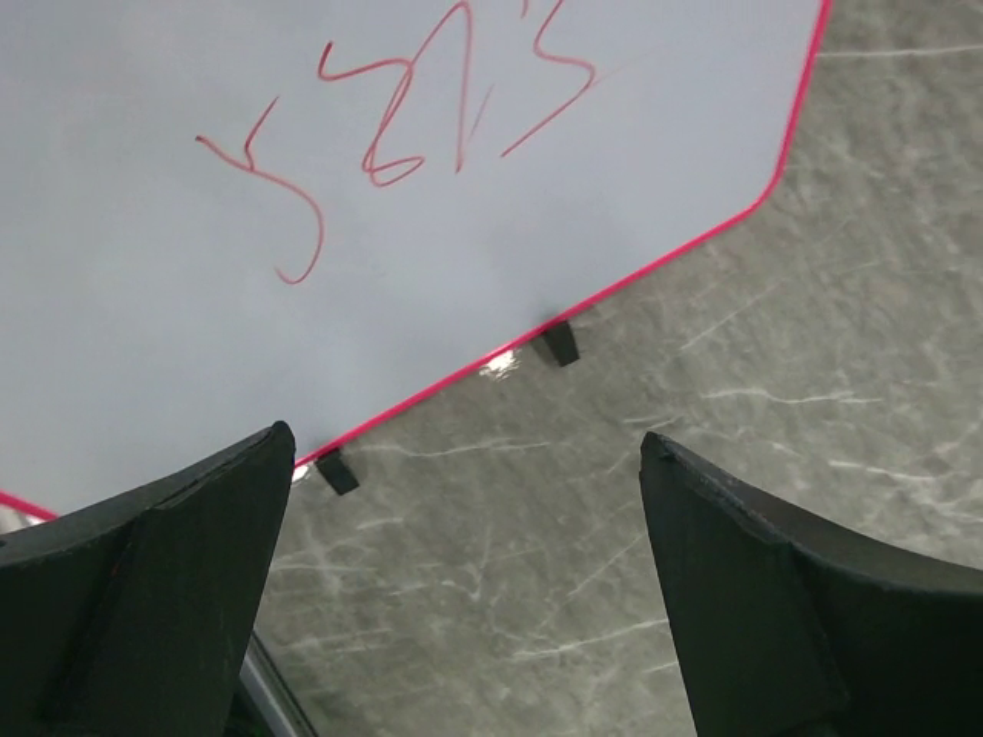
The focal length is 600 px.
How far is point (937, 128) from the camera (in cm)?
41.4
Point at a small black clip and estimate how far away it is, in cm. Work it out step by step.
Location: (332, 467)
Opposite edges: (326, 455), (347, 492)
Size in pixels = sqrt((347 - 326)^2 + (492 - 455)^2) = 43 px
True size: about 2.5 cm
Distance from the camera = focal length * true size / size in pixels = 600 * 2.5 / 43 = 34.9 cm
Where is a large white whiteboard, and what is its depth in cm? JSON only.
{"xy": [575, 138], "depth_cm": 25.5}
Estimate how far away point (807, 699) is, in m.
0.074
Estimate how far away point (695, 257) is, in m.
0.386
